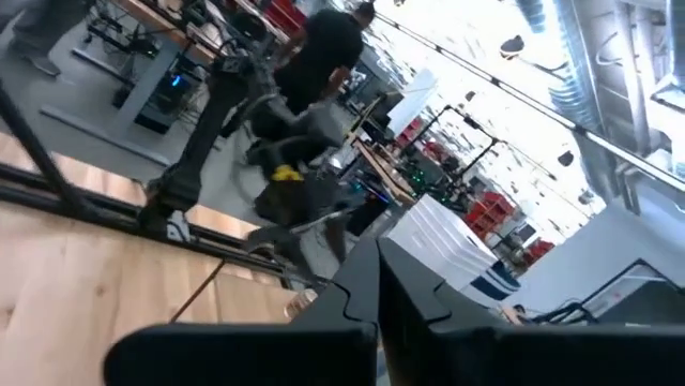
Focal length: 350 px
Camera distance of the point at (406,312), in cm? Reply in plain English.
Answer:
The distance from the camera to the point at (406,312) comes out to 7 cm.
Please report the distance between the lens and the point at (395,171). Report lengths in cm. Reply in plain English.
Answer:
The point at (395,171) lies at roughly 380 cm from the camera.
Distance, the point at (432,36) to the point at (681,102), in cm? Reply in plain English.
Answer:
distance from the point at (432,36) to the point at (681,102) is roughly 331 cm
I want to know how far the point at (533,60) is from the camera. Report lengths in cm. Reply in plain English.
Answer:
The distance from the camera to the point at (533,60) is 359 cm.
How much greater is the camera distance to the point at (432,36) than to the point at (150,300), in cm? Reply in plain English.
Answer:
The depth gap between the point at (150,300) and the farther point at (432,36) is 434 cm.
Looking at this photo, what's the depth of the point at (634,78), in cm? Reply in plain English.
Answer:
The point at (634,78) sits 306 cm from the camera.
how far the point at (395,171) from the point at (533,60)
Report lengths in cm. Reply in plain English.
Answer:
Measured point to point, the point at (395,171) and the point at (533,60) are 183 cm apart.
